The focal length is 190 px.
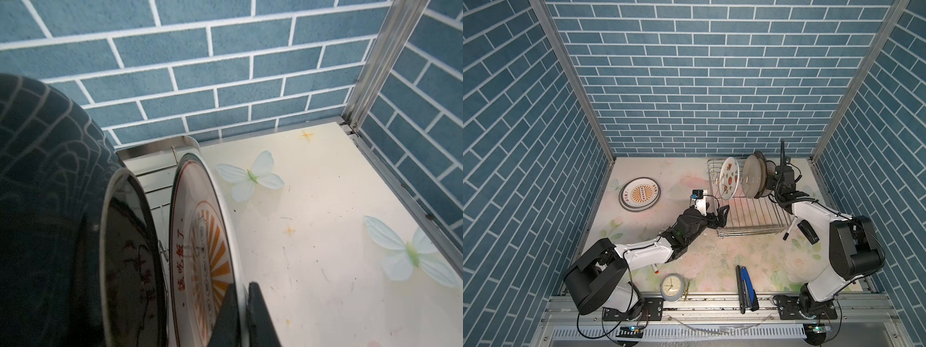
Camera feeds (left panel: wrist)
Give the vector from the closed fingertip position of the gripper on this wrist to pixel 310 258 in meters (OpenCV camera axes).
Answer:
(0.101, 0.050, 0.155)

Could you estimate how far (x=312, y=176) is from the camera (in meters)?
0.324

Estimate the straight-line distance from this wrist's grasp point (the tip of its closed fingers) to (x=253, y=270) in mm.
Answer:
165

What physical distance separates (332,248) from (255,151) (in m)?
0.196

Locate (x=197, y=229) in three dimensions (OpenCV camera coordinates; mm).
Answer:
(-28, 46, 168)

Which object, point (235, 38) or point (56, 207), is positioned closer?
point (56, 207)

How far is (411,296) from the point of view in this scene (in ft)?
0.703

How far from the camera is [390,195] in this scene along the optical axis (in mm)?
293

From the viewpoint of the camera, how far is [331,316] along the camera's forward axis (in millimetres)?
209

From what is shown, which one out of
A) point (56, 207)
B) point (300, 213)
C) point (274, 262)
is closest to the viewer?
point (56, 207)

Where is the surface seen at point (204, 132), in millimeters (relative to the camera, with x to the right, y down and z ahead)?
(-52, -75, 398)

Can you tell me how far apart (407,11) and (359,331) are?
16.57 inches

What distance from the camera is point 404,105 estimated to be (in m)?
0.334

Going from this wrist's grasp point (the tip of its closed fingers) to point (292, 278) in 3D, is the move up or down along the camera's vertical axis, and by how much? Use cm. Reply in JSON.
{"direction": "down", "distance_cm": 6.9}

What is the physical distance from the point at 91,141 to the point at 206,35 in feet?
0.804

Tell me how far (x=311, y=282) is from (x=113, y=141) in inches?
15.19

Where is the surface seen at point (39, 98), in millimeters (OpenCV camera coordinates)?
(-76, -28, 83)

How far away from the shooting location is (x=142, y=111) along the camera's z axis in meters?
0.340

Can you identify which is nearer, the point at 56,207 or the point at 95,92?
the point at 56,207

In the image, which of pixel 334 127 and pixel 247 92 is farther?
pixel 334 127

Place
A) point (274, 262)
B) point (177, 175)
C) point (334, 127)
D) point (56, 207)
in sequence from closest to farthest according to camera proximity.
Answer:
point (56, 207) → point (177, 175) → point (274, 262) → point (334, 127)

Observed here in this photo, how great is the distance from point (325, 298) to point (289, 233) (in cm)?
8.2

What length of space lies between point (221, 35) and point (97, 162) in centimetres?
26.0

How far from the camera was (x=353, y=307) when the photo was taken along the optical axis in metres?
0.212

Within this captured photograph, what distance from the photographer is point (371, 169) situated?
0.325 metres

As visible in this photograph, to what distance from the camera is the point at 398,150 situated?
1.179 ft

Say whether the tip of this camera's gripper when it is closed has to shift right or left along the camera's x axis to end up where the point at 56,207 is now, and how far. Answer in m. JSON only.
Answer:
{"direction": "left", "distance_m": 0.068}
